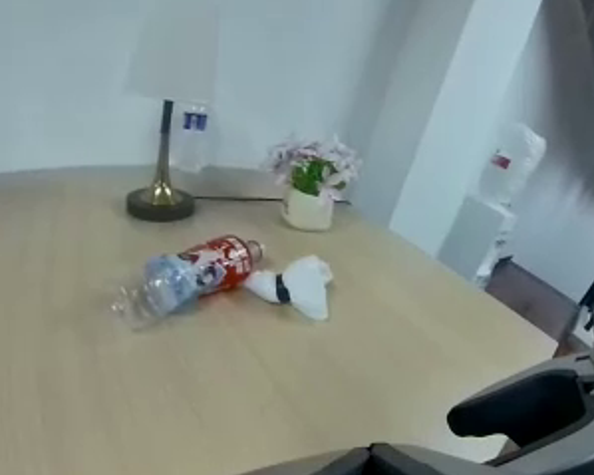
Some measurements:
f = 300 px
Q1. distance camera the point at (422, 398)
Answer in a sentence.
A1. Measured from the camera, the point at (422, 398) is 27 cm away.

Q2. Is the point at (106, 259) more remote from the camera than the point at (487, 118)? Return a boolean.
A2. false

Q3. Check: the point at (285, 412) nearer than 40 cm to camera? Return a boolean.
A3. true

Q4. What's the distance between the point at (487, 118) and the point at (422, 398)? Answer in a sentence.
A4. The 3D distance between the point at (487, 118) and the point at (422, 398) comes to 139 cm.

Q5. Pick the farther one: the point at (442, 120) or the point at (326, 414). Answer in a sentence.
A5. Of the point at (442, 120) and the point at (326, 414), the more remote from the camera is the point at (442, 120).

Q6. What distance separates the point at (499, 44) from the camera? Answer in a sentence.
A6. The distance between the camera and the point at (499, 44) comes out to 101 cm.

